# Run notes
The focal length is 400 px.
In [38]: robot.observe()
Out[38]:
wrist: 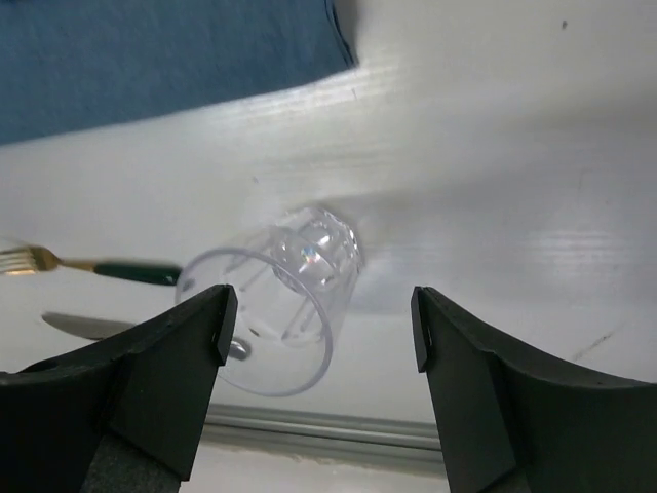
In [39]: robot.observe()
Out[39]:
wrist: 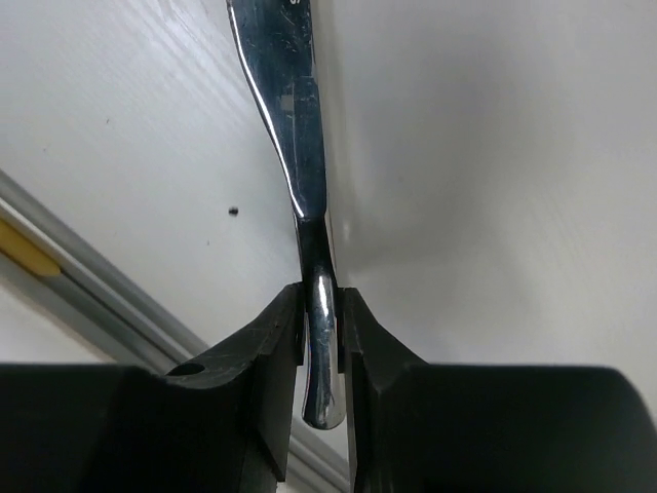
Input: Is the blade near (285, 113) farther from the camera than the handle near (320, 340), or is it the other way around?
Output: handle
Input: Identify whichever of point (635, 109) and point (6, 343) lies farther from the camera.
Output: point (6, 343)
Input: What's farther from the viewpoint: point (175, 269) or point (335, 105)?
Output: point (175, 269)
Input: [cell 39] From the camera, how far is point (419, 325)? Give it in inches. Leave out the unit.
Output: 6.5
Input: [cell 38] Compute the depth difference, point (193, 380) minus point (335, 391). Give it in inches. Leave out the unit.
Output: -7.6
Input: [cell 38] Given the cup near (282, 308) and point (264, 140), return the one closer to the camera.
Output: point (264, 140)
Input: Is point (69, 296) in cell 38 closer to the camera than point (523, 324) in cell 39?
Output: No.
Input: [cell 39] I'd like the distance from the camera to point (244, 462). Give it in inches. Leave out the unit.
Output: 2.5
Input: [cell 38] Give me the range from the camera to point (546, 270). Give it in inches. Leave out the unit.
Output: 8.8
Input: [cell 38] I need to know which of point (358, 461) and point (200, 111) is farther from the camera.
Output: point (358, 461)
